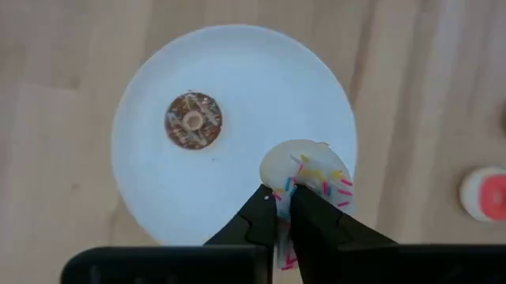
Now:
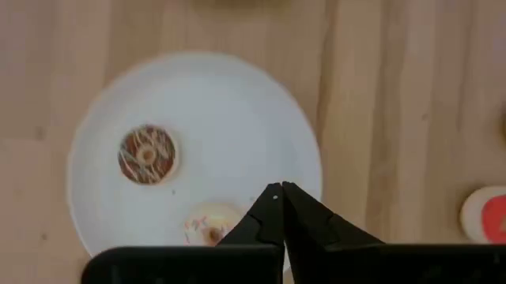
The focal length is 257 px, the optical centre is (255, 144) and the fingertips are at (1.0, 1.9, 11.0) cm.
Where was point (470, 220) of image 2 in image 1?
[469, 195]
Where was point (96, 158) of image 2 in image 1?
[140, 119]
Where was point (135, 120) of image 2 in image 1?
[180, 86]
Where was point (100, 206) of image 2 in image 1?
[142, 166]
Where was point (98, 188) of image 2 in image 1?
[140, 148]
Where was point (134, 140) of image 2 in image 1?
[183, 105]
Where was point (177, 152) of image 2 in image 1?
[223, 120]
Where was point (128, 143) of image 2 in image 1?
[177, 107]
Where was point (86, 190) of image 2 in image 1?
[129, 149]
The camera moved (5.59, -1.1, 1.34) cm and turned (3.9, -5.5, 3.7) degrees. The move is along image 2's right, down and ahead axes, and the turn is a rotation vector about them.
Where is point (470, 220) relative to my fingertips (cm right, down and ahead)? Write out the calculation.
Same point in image 1: (469, 195)
Lens distortion: small
Corrected for the turn = (469, 195) rotated by (-3.9, 5.5, -3.7) degrees = (522, 203)
Parallax in x = 522 - 470 = 52 px
Pixels from centre = 522 - 255 = 267 px
Depth = (focal length * move right - pixels from centre * move ahead) / parallax = (257 * 5.59 - 267 * 1.34) / 52 = (1436.63 - 357.78) / 52 = 1078.85 / 52 = 20.7 cm
Right of the camera ≈ 17.7 cm
Down from the camera ≈ 6.2 cm
From the fingertips = (right, down, depth) - fingertips = (17.7, 6.2, 20.7) - (1.0, 1.9, 11.0) = (16.7, 4.3, 9.7) cm
Between the fingers? no
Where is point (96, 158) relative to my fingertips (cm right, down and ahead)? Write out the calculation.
Same point in image 1: (140, 119)
Lens distortion: small
Corrected for the turn = (140, 119) rotated by (-3.9, 5.5, -3.7) degrees = (168, 144)
Parallax in x = 168 - 96 = 72 px
Pixels from centre = 168 - 255 = -87 px
Depth = (focal length * move right - pixels from centre * move ahead) / parallax = (257 * 5.59 - (-87) * 1.34) / 72 = (1436.63 - (-116.58)) / 72 = 1553.21 / 72 = 21.6 cm
Right of the camera ≈ -13.5 cm
Down from the camera ≈ 1.2 cm
From the fingertips = (right, down, depth) - fingertips = (-13.5, 1.2, 21.6) - (1.0, 1.9, 11.0) = (-14.5, -0.7, 10.6) cm
Between the fingers? no
